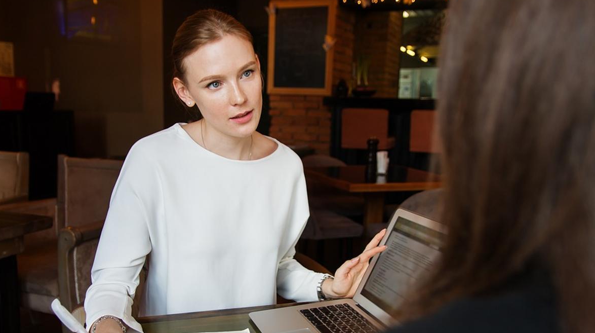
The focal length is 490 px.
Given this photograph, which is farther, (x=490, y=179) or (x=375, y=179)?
(x=375, y=179)

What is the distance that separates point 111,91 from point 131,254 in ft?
20.6

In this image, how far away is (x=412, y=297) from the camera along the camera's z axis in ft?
1.28

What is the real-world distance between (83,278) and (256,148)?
3.24 feet

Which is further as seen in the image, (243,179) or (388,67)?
(388,67)

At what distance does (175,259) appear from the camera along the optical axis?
1.23 meters

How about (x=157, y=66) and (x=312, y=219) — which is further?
(x=157, y=66)

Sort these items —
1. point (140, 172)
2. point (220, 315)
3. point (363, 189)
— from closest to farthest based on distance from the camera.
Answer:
point (220, 315), point (140, 172), point (363, 189)

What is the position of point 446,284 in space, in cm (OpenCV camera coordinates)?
(11, 9, 36)

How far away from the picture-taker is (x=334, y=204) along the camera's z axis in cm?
335

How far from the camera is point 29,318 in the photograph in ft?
8.64

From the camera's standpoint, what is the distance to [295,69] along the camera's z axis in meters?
5.43

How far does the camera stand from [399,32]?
7.79 metres

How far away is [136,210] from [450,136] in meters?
0.95

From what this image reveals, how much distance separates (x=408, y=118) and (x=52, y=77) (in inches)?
186

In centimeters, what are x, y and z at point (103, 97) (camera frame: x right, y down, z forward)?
(-272, -97, 684)

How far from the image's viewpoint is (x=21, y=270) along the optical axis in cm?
208

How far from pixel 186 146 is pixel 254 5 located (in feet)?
21.3

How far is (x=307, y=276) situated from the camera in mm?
1299

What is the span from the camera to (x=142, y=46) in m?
6.81

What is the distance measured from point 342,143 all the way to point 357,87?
682mm

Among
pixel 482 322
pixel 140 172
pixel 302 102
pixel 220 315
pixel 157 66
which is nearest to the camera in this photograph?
pixel 482 322

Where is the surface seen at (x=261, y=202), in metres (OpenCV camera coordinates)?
(-0.10, 0.10, 1.30)
